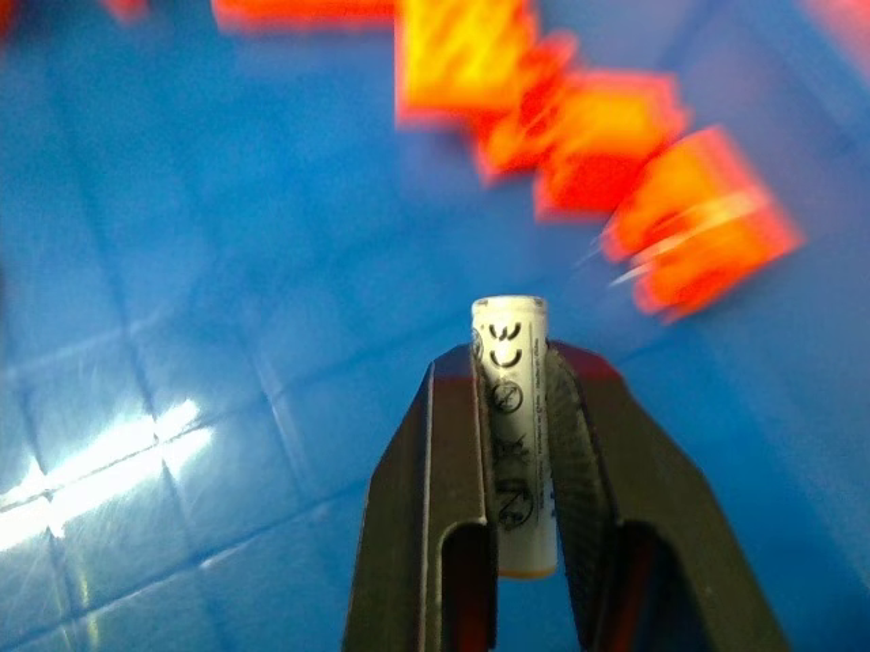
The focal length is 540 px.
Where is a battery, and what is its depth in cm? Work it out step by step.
Position in the image: (513, 423)
Edges: (508, 297), (521, 578)
Size in the image = sqrt((521 - 508)^2 + (578 - 297)^2) = 281 px
Physical size: about 4.8 cm
Depth = focal length * physical size / size in the image = 540 * 4.8 / 281 = 9.2 cm
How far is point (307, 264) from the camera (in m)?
0.14
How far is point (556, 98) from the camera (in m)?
0.15
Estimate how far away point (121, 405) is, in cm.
12.6
